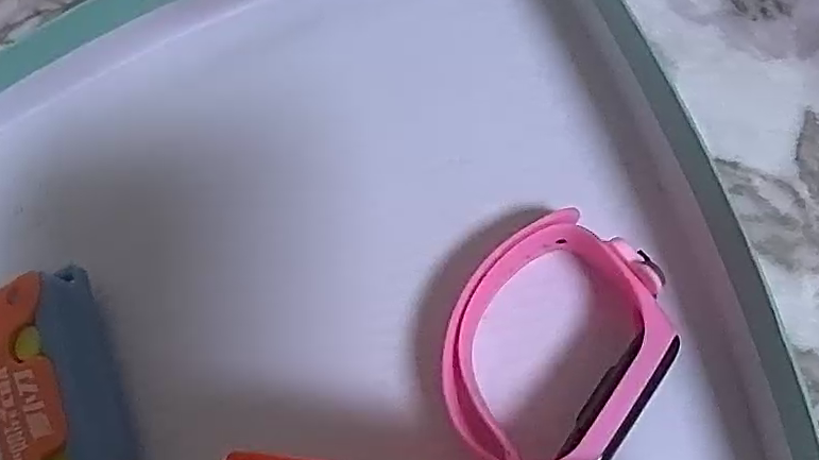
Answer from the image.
Which way sideways should the pink watch at pixel (616, 267) move so that it sits halfway across the photo horizontally? Left.
To get to the pink watch at pixel (616, 267) in this view, which way must the tray at pixel (280, 137) slide, left or right? Right.
Is the pink watch at pixel (616, 267) too wide to fit between gripper fingers that open to 9 centimeters? Reply YES or NO. NO.
Ignoring left and right, is the tray at pixel (280, 137) up or down from the pink watch at pixel (616, 267) in the picture? Up.
